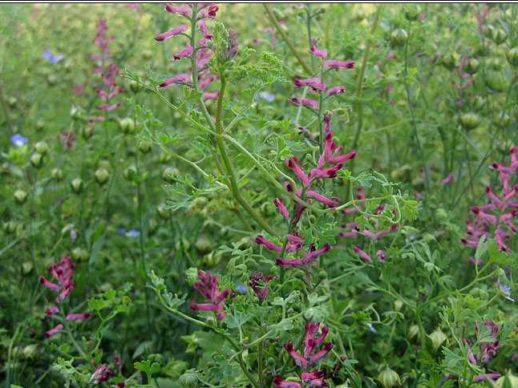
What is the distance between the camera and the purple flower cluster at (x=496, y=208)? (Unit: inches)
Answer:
11.2
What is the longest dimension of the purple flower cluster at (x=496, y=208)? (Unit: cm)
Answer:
3.7
